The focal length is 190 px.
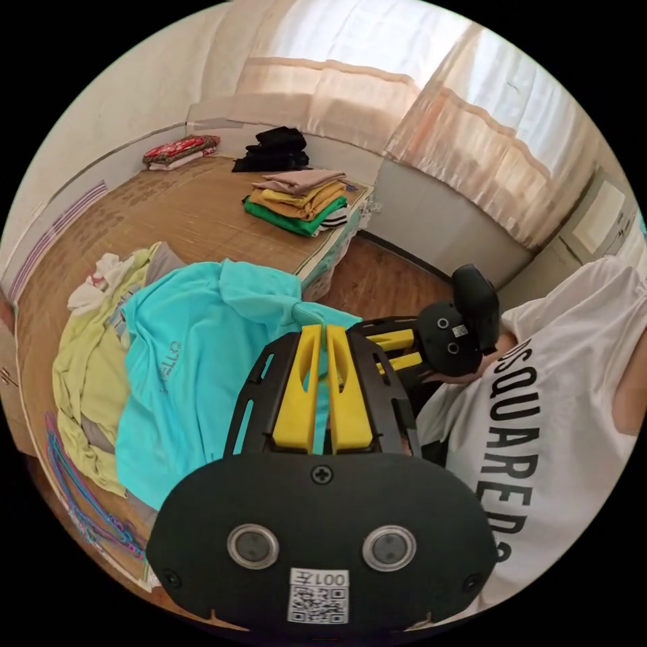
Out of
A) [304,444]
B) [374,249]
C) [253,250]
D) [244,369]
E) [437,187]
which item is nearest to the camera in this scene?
[304,444]

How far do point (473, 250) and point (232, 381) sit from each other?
79.92 inches

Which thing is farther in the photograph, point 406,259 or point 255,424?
point 406,259

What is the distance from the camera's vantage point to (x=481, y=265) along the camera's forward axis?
1.417m

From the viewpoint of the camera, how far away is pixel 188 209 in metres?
0.625

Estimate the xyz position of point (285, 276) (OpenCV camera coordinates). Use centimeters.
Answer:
(-10.4, -13.5, 47.0)

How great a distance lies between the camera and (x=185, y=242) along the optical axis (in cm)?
52.3

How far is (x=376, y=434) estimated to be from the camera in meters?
0.063

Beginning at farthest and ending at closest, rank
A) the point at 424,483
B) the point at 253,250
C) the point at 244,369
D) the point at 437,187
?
the point at 437,187, the point at 253,250, the point at 244,369, the point at 424,483

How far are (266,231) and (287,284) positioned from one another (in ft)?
1.080

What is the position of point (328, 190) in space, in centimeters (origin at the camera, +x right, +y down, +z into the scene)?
(1.0, -53.6, 61.9)

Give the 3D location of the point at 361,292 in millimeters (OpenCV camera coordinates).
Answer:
(265, -273, 1372)

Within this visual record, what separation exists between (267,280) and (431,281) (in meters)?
1.809

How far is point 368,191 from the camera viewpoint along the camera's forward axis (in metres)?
1.079

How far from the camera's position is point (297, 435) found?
0.206 feet

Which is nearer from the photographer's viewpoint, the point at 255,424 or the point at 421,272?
the point at 255,424

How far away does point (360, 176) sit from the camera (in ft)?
3.620

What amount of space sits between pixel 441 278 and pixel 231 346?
2060 mm

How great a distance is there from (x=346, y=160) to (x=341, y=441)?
1.585 meters

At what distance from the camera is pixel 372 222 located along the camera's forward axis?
154.9 centimetres

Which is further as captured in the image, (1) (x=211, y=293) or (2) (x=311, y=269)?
(2) (x=311, y=269)

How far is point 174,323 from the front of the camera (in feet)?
1.121

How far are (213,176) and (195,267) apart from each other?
0.985m
